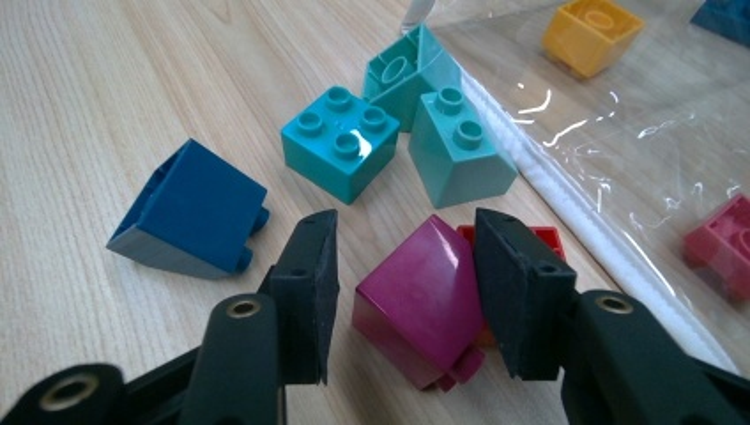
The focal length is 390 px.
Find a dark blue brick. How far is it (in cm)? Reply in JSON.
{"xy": [190, 208], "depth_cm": 10.9}
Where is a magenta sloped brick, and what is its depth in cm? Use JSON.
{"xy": [416, 296], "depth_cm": 8.7}
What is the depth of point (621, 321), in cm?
6.1
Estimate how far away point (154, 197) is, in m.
0.103
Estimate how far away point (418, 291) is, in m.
0.088
